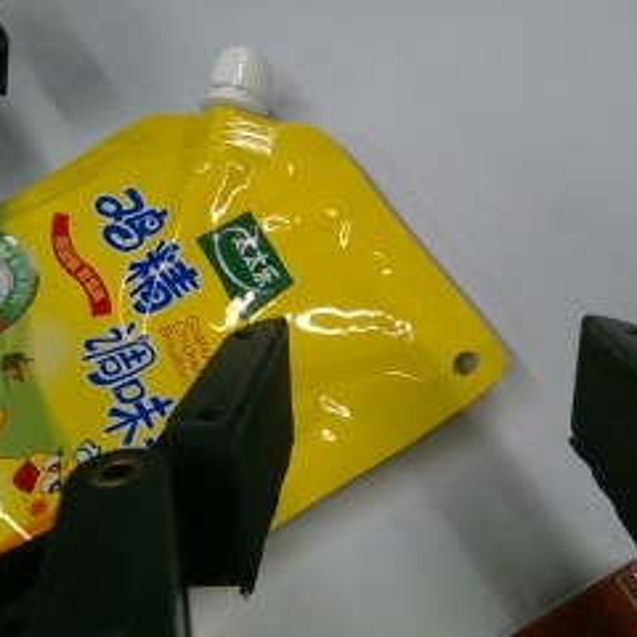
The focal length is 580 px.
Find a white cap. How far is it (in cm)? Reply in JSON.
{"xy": [242, 80], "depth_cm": 18.5}
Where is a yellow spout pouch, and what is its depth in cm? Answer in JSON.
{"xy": [22, 338], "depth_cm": 17.0}
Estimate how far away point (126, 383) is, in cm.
16.4
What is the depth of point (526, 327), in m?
0.157
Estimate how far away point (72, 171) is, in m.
0.198
